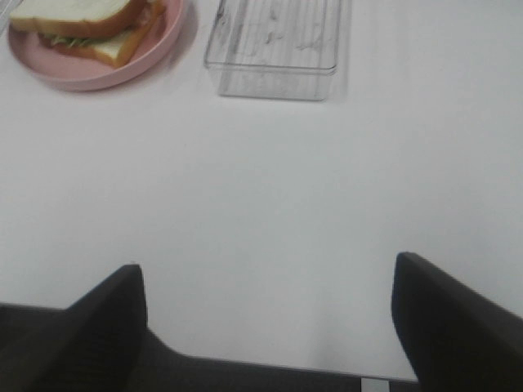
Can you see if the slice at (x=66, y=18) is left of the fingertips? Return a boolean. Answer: true
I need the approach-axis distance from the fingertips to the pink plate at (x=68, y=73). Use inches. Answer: About 15.0 in, forward only.
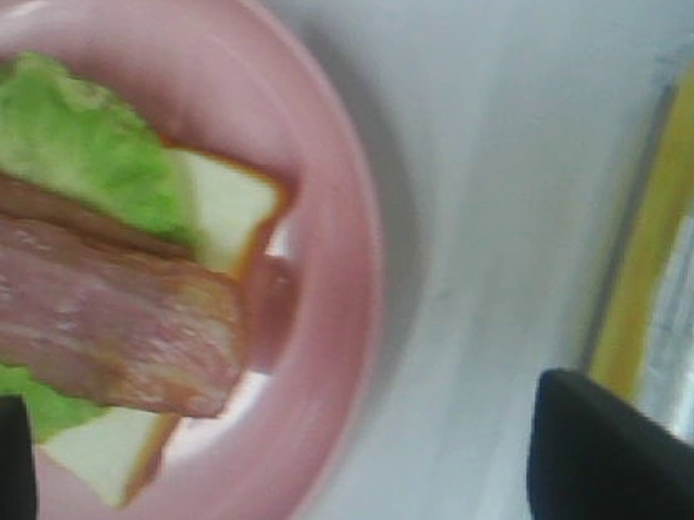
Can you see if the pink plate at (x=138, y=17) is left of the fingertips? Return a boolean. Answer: true
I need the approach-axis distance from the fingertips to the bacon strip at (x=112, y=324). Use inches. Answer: About 4.1 in, forward only.
